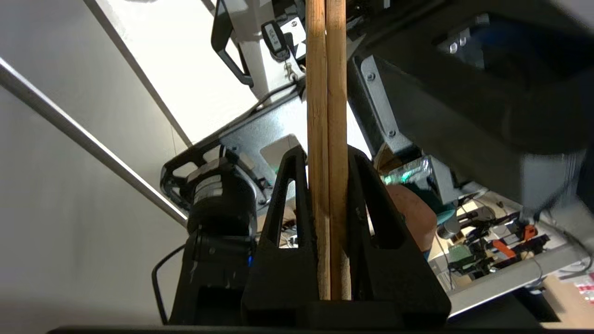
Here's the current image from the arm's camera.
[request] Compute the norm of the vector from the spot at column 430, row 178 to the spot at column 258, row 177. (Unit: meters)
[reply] 0.259
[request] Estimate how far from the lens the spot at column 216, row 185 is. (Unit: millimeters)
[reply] 362
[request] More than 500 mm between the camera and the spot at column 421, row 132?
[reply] no
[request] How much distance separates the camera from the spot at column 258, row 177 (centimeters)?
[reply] 41.4
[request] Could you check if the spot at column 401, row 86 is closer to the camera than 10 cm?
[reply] no
